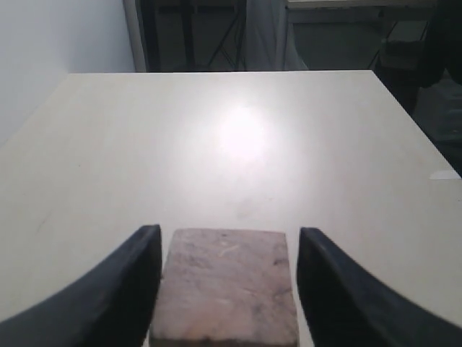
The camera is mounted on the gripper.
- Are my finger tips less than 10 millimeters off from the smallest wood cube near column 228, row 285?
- No
